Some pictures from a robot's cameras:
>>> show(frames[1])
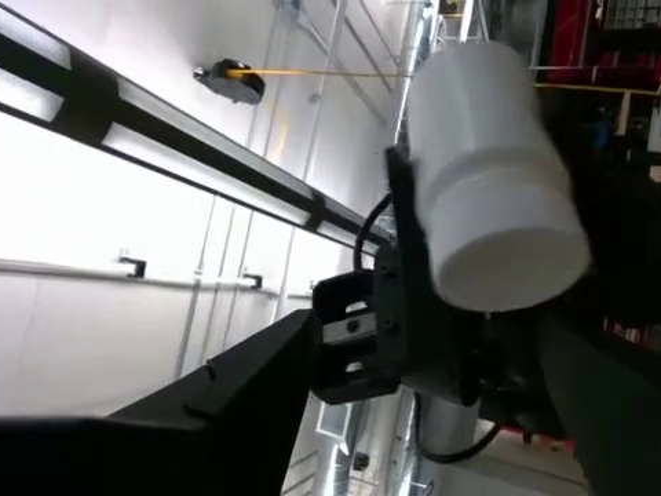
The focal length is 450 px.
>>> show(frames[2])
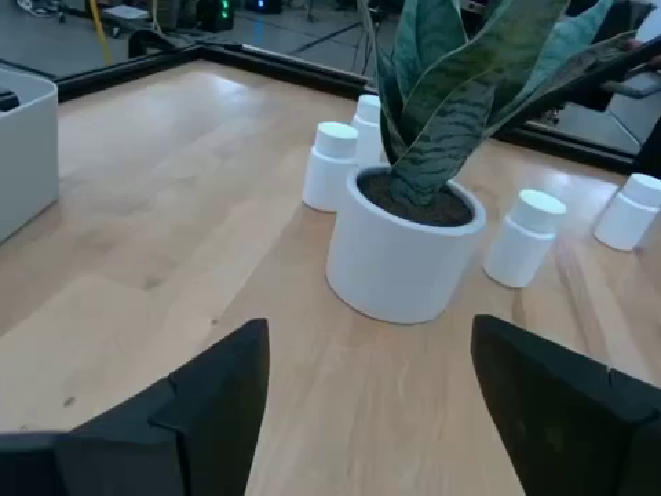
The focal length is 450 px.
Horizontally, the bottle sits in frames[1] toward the right.
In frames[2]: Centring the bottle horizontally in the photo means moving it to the left.
